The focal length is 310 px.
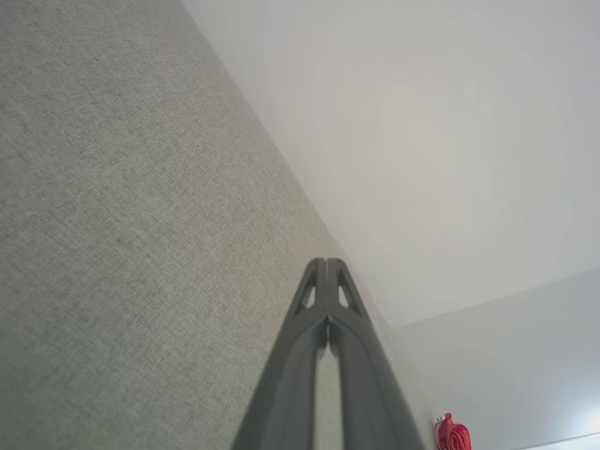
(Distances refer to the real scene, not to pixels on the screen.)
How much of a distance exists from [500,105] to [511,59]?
2.83 inches

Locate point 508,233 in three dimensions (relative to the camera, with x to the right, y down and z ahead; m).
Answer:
(0.460, 0.018, 0.626)

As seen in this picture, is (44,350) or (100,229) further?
(100,229)

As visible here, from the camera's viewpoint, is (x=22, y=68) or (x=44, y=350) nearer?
(x=44, y=350)

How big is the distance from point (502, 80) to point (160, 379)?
0.61 metres

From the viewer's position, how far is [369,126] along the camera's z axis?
55.2cm

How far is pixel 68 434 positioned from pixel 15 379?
0.03 meters

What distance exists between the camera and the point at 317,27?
0.49m

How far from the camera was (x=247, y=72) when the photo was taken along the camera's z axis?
55.6 centimetres

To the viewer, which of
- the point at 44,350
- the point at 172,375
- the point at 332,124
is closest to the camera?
the point at 44,350

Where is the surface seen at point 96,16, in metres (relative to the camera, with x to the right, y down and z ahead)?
(-0.153, -0.157, 0.244)

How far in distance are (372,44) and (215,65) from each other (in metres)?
0.26

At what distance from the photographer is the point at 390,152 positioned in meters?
0.57

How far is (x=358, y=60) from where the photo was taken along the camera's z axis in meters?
0.50

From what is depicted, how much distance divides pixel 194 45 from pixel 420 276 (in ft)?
2.10

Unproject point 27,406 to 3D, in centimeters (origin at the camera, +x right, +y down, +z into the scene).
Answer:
(-10.8, 7.2, 12.2)

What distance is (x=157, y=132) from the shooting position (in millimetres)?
240

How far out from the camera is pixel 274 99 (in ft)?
1.86

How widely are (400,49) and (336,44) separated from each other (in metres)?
0.10

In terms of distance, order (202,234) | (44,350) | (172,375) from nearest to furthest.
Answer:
(44,350)
(172,375)
(202,234)

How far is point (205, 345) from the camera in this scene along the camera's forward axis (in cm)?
19.5

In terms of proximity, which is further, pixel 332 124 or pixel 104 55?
pixel 332 124

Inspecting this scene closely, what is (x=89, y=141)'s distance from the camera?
19.1cm
